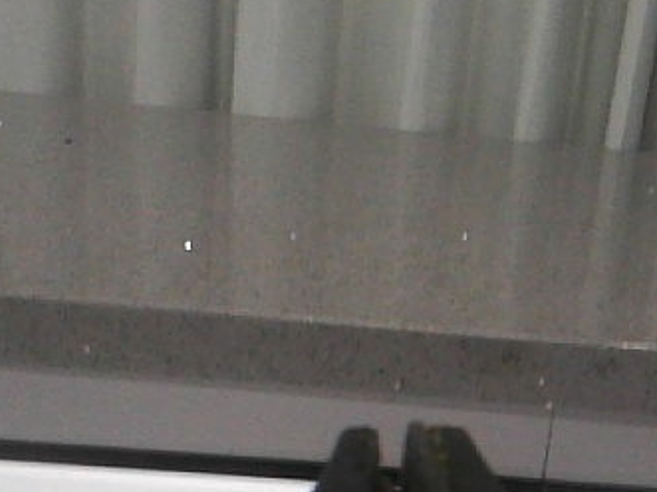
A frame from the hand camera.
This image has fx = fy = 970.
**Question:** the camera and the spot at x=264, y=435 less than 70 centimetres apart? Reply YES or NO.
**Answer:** YES

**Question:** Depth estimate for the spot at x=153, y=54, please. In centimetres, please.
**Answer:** roughly 112.1 centimetres

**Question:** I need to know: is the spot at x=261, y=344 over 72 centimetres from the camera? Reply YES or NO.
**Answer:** NO

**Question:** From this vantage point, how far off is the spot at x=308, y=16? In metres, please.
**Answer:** roughly 1.105 metres

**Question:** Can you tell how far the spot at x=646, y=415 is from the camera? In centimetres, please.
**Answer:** roughly 52.0 centimetres

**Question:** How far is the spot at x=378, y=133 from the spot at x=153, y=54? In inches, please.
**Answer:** roughly 10.6 inches

